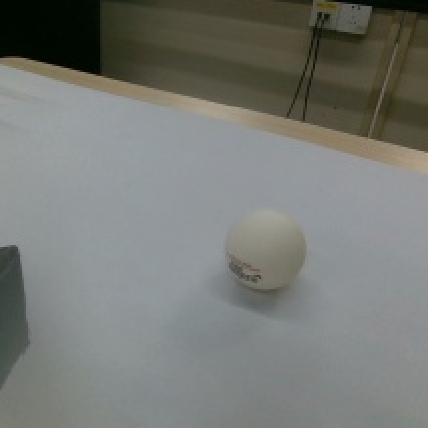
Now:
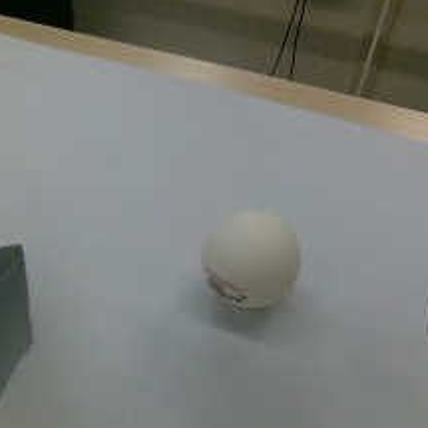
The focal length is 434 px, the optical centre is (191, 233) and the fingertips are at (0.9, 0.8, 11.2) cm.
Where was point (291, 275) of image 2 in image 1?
[298, 263]
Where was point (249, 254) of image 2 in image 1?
[264, 241]
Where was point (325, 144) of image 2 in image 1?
[331, 170]
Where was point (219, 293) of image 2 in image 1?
[238, 274]
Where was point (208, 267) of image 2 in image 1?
[229, 252]
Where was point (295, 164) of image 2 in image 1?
[305, 185]
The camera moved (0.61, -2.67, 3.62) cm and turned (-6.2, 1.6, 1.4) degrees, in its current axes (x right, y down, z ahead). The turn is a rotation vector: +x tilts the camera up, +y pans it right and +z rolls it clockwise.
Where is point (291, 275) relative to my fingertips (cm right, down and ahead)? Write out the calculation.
In image 1: (298, 263)
Lens distortion: small
Without the rotation = (298, 263) rotated by (6.2, -1.6, -1.4) degrees = (285, 213)
Disparity in y = 213 - 275 = -62 px
Pixels from centre = 213 - 233 = -20 px
Depth = (focal length * move down - pixels from centre * move ahead) / disparity = (434 * (-2.67) - (-20) * 3.62) / (-62) = (-1158.78 - (-72.4)) / (-62) = -1086.38 / (-62) = 17.5 cm
Right of the camera = (x - centre x) * depth / focal length = (291 - 191) * 17.5 / 434 = 4.0 cm
Down from the camera = (y - centre y) * depth / focal length = (275 - 233) * 17.5 / 434 = 1.7 cm
Offset = (right, down, depth) - fingertips = (4.0, 1.7, 17.5) - (0.9, 0.8, 11.2) = (3.1, 0.9, 6.3) cm
Between the fingers? no
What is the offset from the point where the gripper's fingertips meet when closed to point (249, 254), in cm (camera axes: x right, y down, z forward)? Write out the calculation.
In image 1: (264, 241)
Lens distortion: small
Without the rotation = (264, 241) rotated by (6.2, -1.6, -1.4) degrees = (251, 192)
Disparity in y = 192 - 254 = -62 px
Pixels from centre = 192 - 233 = -41 px
Depth = (focal length * move down - pixels from centre * move ahead) / disparity = (434 * (-2.67) - (-41) * 3.62) / (-62) = (-1158.78 - (-148.42)) / (-62) = -1010.36 / (-62) = 16.3 cm
Right of the camera = (x - centre x) * depth / focal length = (249 - 191) * 16.3 / 434 = 2.2 cm
Down from the camera = (y - centre y) * depth / focal length = (254 - 233) * 16.3 / 434 = 0.8 cm
Offset = (right, down, depth) - fingertips = (2.2, 0.8, 16.3) - (0.9, 0.8, 11.2) = (1.3, 0.0, 5.1) cm
Between the fingers? no
